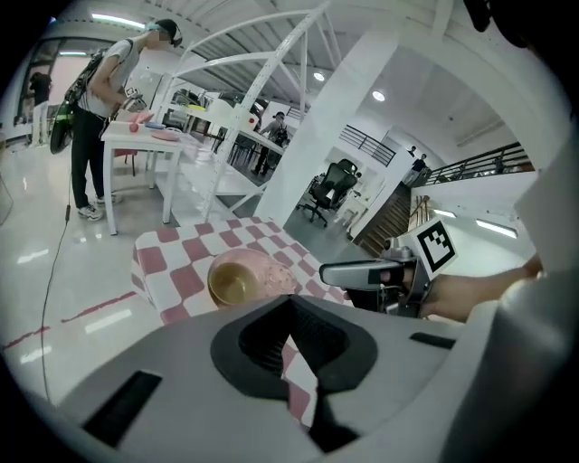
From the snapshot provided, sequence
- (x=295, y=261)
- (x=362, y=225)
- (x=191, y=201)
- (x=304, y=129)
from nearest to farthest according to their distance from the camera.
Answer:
1. (x=295, y=261)
2. (x=304, y=129)
3. (x=191, y=201)
4. (x=362, y=225)

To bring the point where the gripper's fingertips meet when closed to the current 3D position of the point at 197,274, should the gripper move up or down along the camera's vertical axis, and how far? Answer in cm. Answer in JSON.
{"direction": "down", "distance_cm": 6.3}

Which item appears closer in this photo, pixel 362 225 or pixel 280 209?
pixel 280 209

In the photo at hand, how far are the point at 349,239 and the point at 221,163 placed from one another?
106.10 inches

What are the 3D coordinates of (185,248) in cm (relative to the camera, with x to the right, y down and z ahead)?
(-29.6, 5.5, 34.1)

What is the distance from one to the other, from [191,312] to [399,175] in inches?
128.81

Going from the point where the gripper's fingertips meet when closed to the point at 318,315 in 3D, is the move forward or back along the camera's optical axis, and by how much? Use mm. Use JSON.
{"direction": "back", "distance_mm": 38}

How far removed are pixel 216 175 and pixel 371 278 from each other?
30.75 inches

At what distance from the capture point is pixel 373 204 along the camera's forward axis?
8.093 ft

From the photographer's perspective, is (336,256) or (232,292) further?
(336,256)

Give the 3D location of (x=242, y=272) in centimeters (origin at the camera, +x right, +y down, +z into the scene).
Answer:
(-11.8, 11.3, 33.9)

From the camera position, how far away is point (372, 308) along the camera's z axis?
17.2 cm

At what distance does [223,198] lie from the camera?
165.6 centimetres

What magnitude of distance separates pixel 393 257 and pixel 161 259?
1.583 feet

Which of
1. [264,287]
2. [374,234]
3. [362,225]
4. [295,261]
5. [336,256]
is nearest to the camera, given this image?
[264,287]

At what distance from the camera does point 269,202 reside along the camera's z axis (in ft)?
3.47

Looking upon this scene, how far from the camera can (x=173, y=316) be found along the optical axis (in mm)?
198

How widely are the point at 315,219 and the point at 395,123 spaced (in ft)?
20.22

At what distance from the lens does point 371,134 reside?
4668mm

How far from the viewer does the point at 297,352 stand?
0.27m

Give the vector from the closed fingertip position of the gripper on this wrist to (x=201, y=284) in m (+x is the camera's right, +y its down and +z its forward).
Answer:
(-0.221, 0.083, 0.183)

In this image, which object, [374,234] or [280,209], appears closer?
[280,209]

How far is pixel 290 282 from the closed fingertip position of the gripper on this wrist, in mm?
325

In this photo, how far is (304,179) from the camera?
3.359ft

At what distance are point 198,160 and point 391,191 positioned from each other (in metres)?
2.97

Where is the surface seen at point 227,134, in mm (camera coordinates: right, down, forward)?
(-295, -473, 563)

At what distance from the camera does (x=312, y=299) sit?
96mm
